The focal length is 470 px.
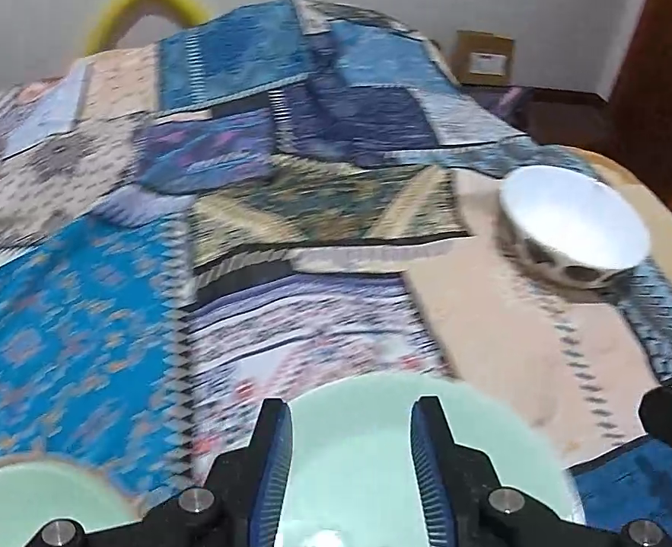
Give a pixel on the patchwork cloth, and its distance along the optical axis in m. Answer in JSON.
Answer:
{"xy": [65, 334], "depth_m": 0.306}

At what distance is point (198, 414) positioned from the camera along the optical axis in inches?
10.68

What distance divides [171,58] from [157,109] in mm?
131

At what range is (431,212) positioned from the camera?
1.338ft

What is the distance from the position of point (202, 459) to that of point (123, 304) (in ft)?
0.483

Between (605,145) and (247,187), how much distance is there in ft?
6.768

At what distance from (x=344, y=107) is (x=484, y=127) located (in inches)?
7.77

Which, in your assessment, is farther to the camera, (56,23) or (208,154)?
(56,23)

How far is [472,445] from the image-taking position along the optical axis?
244 mm

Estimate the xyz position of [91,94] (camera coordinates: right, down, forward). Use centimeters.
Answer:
(-41.3, -30.4, 67.2)

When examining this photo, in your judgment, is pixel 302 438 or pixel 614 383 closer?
pixel 302 438

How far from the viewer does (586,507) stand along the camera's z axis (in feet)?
0.748

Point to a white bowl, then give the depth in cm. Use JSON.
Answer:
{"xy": [574, 228], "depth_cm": 41.4}

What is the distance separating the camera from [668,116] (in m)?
1.640

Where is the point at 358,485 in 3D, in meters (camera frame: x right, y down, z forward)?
(0.012, 0.113, 0.232)

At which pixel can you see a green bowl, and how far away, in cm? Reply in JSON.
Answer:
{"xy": [11, 534], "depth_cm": 17.3}

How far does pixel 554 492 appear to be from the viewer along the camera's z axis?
21.7 centimetres

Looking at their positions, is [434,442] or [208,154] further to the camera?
[208,154]

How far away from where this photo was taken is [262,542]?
7.5 cm

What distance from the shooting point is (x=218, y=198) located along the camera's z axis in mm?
395
